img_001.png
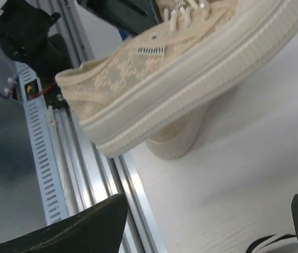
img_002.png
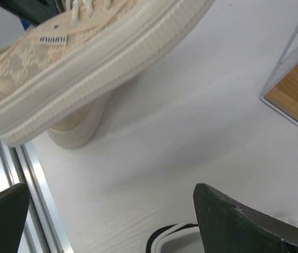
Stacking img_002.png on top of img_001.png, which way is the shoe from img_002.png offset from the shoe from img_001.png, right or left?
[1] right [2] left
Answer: 2
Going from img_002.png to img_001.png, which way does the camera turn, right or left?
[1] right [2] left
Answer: 2
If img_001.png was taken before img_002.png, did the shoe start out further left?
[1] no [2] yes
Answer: 1
